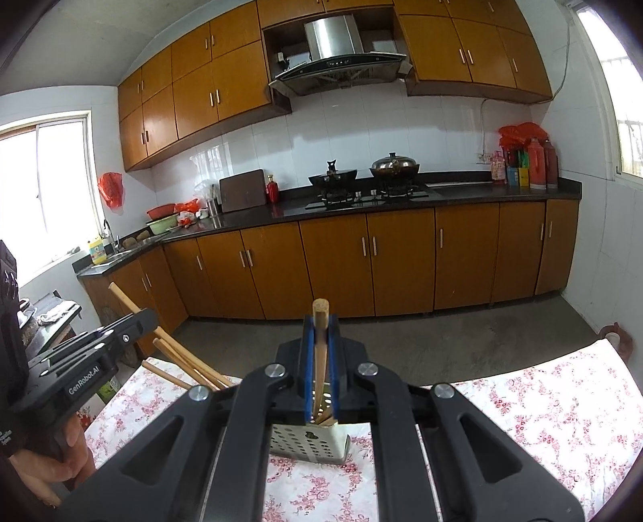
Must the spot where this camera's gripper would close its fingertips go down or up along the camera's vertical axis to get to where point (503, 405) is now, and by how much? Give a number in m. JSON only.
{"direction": "down", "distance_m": 0.204}

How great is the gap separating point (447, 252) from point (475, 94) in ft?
4.002

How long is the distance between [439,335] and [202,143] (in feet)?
7.659

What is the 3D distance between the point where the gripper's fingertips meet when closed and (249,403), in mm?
69

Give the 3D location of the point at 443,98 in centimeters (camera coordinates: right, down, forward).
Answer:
(89.4, -118.8, 134.3)

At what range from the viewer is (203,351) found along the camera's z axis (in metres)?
1.482

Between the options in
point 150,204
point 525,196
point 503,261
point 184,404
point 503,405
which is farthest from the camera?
point 150,204

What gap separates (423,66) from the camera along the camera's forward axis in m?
1.015

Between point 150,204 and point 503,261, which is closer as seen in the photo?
point 503,261

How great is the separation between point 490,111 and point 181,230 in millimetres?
2577

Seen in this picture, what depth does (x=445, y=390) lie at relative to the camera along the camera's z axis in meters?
0.068

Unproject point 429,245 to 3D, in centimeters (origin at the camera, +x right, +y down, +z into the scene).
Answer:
(59.2, -8.8, 125.3)

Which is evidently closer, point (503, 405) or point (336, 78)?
point (503, 405)

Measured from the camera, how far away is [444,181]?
157.3cm

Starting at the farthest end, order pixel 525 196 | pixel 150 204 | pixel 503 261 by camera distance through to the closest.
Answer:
pixel 150 204
pixel 503 261
pixel 525 196

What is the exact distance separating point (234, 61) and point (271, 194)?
1.066m

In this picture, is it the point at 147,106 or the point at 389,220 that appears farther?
the point at 147,106

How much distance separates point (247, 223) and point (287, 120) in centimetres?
88.4

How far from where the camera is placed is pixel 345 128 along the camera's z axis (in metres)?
1.586

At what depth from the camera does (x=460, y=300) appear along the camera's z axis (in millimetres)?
1348

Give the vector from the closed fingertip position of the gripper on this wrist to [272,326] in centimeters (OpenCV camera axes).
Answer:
(-34.1, 41.5, 154.8)

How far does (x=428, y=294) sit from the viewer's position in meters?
1.374

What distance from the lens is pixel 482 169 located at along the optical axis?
1.473 meters

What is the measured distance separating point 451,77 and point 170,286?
242.4cm

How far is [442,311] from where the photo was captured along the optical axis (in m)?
1.460

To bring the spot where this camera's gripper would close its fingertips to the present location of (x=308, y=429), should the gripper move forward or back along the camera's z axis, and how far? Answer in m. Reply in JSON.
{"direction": "forward", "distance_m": 0.090}

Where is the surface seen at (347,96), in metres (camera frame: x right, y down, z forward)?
(0.190, -1.198, 1.486)
